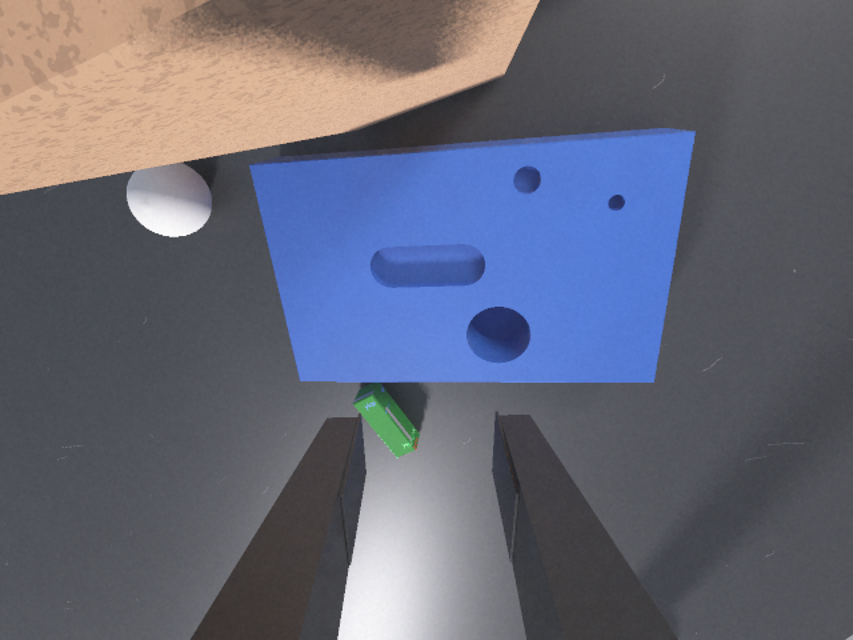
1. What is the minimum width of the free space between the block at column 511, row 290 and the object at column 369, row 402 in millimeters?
21
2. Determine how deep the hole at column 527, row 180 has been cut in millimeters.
5
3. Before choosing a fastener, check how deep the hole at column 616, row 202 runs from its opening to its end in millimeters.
5
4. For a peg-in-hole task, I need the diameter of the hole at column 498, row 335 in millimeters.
33
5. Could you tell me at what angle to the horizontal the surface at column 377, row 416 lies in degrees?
1
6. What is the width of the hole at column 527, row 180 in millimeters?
12
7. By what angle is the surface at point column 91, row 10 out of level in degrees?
0
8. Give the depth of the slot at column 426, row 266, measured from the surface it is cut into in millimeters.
5
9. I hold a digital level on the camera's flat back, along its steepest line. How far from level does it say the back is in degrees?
27
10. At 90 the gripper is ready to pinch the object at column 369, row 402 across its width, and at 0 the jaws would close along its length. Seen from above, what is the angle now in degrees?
58
